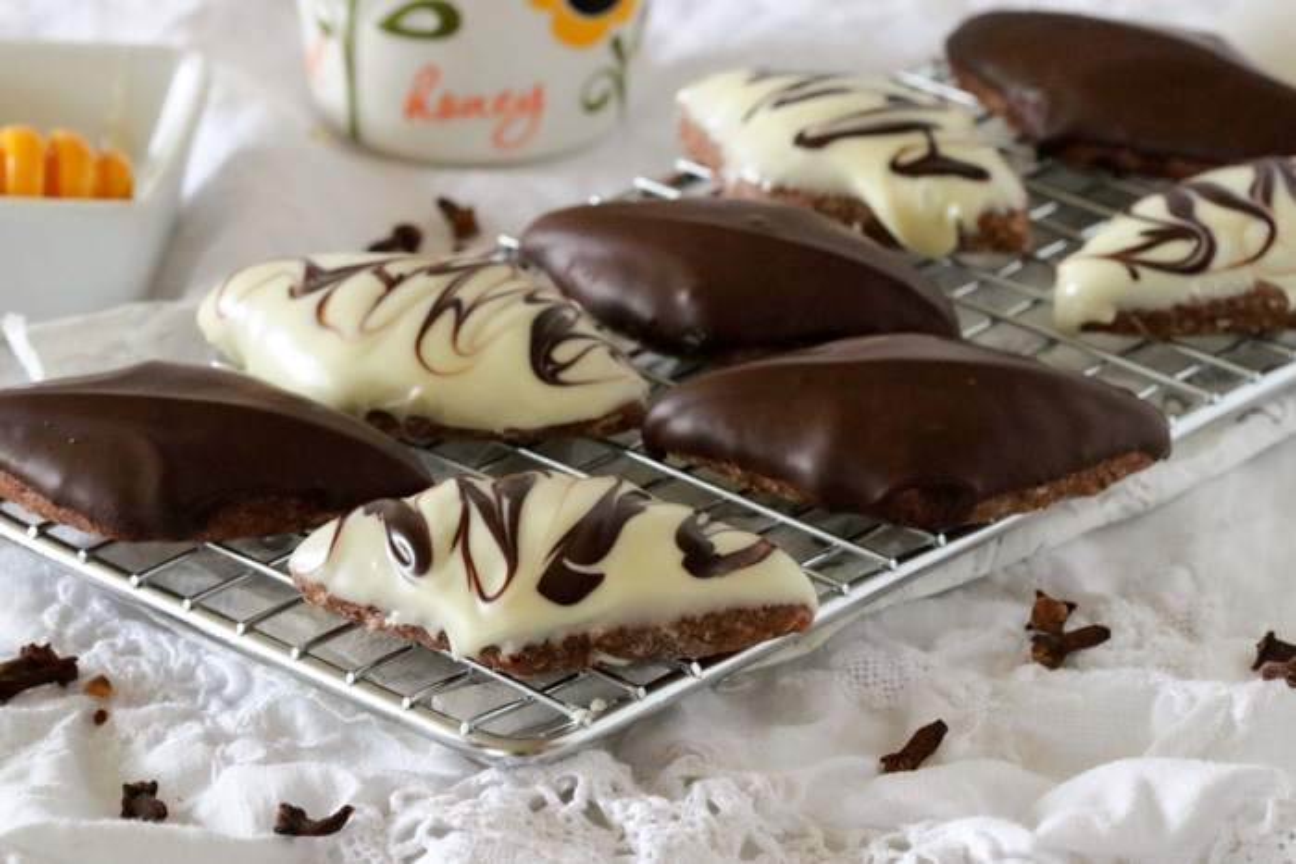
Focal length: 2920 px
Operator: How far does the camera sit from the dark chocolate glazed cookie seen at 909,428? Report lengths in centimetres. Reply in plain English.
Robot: Looking through the camera, the dark chocolate glazed cookie seen at 909,428 is about 48.0 centimetres away.
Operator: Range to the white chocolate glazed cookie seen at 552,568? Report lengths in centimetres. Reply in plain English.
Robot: Looking through the camera, the white chocolate glazed cookie seen at 552,568 is about 44.3 centimetres away.
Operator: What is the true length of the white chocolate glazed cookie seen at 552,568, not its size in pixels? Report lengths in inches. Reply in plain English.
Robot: Judging from the image, the white chocolate glazed cookie seen at 552,568 is about 3.1 inches long.
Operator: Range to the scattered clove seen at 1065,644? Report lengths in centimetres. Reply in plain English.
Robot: From the viewpoint of this photo, the scattered clove seen at 1065,644 is 46.9 centimetres away.
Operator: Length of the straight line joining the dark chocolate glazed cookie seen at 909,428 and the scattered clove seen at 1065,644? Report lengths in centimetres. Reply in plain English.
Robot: The straight-line distance between the dark chocolate glazed cookie seen at 909,428 and the scattered clove seen at 1065,644 is 4.4 centimetres.
